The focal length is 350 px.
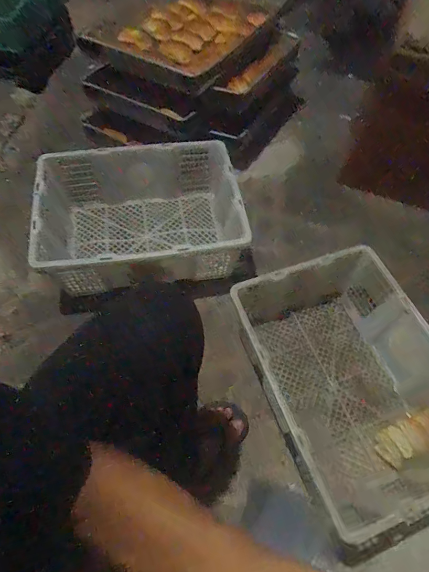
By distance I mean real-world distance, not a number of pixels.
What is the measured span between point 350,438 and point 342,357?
0.575 ft

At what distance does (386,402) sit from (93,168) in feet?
2.80

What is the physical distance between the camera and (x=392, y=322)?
0.83m

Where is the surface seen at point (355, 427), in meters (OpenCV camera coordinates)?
(0.301, 0.302, 0.755)

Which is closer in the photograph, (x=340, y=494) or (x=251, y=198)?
(x=340, y=494)

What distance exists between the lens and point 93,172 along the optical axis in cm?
85.5

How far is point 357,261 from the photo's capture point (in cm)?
84.0

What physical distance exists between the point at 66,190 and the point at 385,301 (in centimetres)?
83.4

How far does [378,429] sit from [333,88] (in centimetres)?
71.4

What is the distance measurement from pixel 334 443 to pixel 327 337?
0.764 ft

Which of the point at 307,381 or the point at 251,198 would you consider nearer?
the point at 307,381

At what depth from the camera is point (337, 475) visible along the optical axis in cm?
71.2

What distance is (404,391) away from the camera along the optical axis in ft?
2.67

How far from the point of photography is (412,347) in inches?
32.06

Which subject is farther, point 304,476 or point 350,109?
point 350,109

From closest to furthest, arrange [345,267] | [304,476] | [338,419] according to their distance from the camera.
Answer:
1. [304,476]
2. [338,419]
3. [345,267]

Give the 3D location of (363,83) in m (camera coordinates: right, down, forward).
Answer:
(0.318, -0.433, 0.758)

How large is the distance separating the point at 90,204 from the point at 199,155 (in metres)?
0.31

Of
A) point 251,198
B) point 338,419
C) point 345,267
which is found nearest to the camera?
point 338,419

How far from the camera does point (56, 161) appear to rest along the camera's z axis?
0.84 meters

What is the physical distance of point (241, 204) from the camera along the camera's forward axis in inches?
32.75

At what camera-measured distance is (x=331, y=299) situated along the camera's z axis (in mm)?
887

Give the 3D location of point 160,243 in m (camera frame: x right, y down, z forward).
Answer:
(-0.141, -0.112, 0.930)
